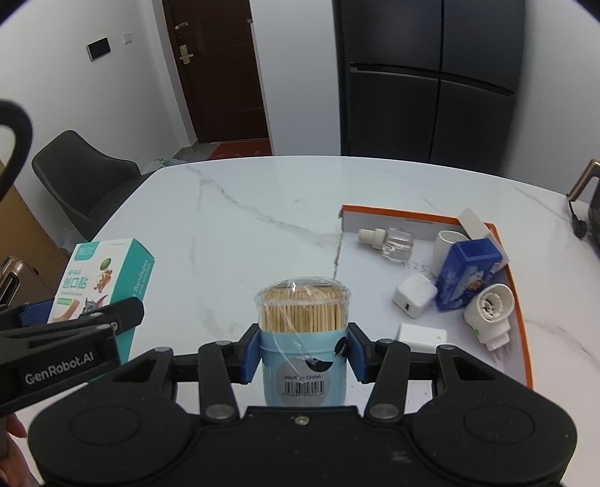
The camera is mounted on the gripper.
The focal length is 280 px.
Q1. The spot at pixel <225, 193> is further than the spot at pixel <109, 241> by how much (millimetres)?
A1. 365

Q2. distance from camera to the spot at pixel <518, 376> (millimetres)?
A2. 205

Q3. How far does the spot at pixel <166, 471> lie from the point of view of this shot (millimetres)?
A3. 34

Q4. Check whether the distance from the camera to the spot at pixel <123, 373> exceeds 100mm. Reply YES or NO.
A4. NO

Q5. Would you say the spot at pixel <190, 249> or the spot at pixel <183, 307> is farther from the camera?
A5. spot at pixel <190, 249>

